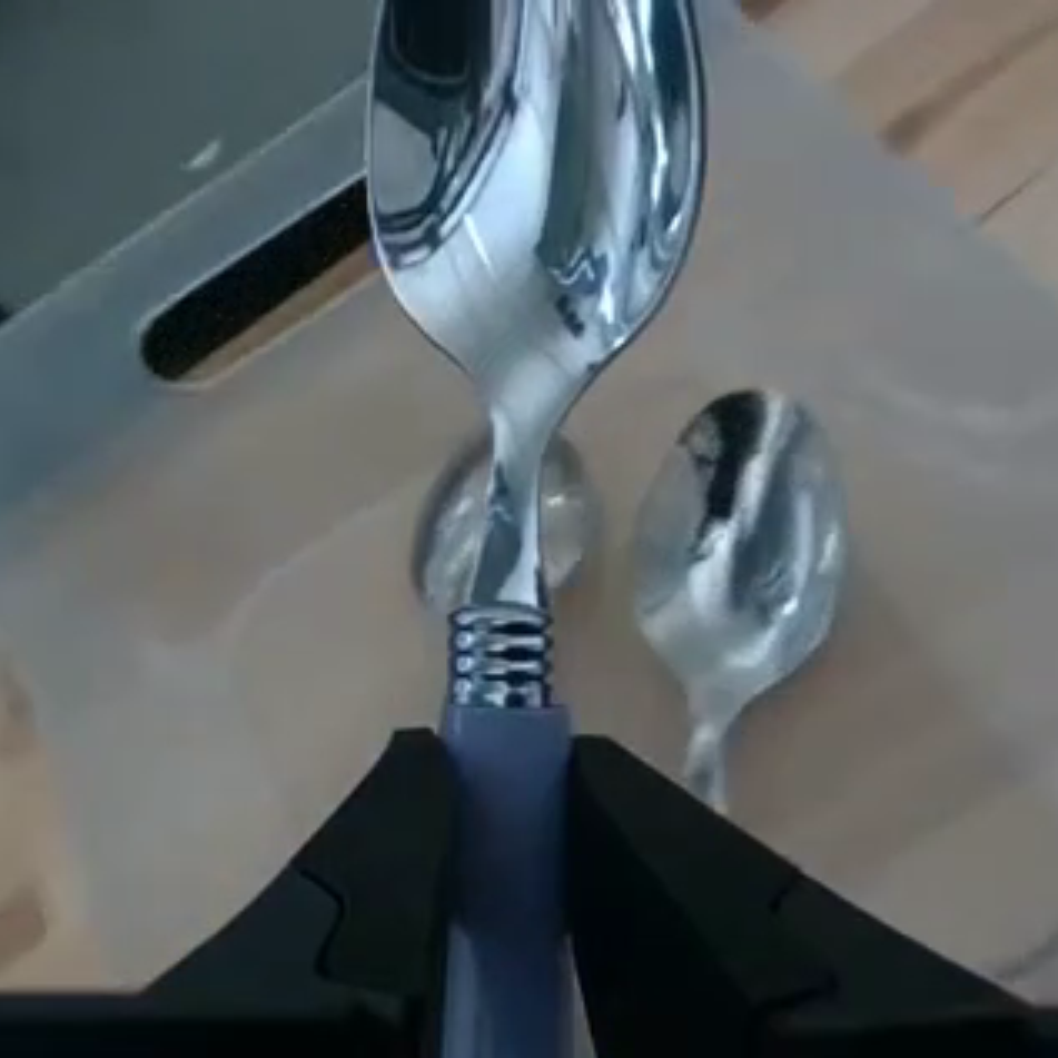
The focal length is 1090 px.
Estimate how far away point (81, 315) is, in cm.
25.0
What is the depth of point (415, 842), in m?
0.080
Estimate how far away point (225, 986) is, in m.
0.059
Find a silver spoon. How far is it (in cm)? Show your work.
Pixel: (742, 539)
Opposite edges: (635, 600), (836, 600)
Size in the image = 836 − 635 = 201 px
True size ≈ 3.2 cm
Distance = focal length × true size / size in the image = 1090 × 3.2 / 201 = 17.4 cm
